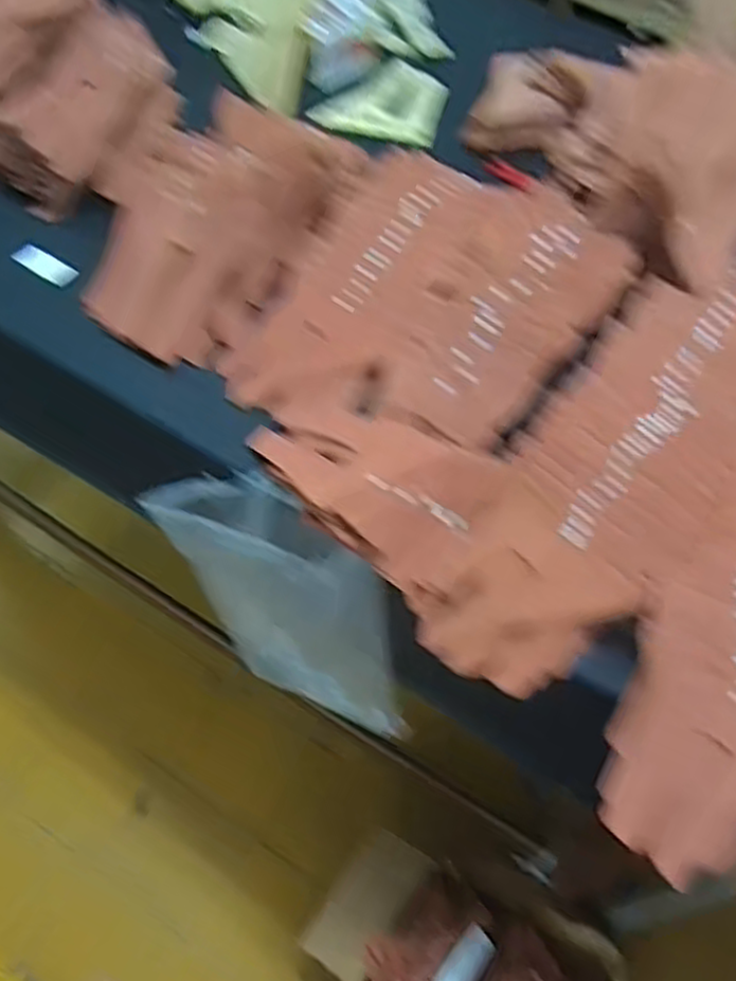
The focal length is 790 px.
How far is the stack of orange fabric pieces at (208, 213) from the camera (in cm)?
91.8
